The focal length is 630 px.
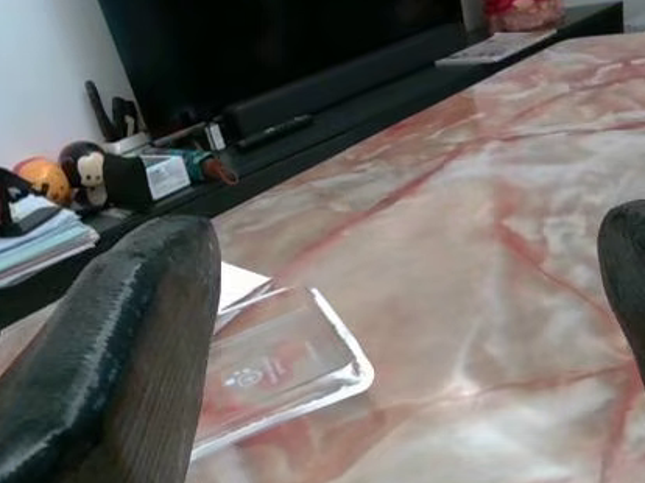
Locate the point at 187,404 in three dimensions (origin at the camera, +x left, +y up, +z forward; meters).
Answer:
(0.017, -0.021, 0.080)

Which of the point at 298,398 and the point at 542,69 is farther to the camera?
the point at 542,69

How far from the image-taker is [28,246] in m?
1.036

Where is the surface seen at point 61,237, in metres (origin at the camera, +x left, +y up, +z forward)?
(0.428, 0.005, 1.054)

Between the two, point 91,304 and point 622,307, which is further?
point 622,307

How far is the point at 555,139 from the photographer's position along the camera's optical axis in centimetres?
51.0

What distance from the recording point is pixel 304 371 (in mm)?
310

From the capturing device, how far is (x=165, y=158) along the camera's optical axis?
1208 millimetres

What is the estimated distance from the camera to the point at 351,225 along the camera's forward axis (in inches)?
18.24

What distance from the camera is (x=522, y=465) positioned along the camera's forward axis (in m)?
0.222

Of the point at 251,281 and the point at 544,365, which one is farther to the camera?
the point at 251,281

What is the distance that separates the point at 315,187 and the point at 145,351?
19.91 inches

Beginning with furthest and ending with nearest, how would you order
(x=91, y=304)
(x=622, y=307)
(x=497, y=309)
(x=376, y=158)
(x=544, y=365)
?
1. (x=376, y=158)
2. (x=497, y=309)
3. (x=544, y=365)
4. (x=622, y=307)
5. (x=91, y=304)

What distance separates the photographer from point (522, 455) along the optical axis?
226 mm

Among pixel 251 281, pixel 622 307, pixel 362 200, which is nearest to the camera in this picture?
pixel 622 307

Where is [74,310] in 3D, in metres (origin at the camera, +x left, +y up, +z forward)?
(0.026, -0.007, 0.067)

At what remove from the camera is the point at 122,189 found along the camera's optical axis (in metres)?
1.201

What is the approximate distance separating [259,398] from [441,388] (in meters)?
0.088

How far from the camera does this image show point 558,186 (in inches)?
16.81

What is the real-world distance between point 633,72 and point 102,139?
46.33 inches

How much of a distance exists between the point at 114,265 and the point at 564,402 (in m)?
0.217

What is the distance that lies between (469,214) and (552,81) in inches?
13.01

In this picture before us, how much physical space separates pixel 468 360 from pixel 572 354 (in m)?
0.045
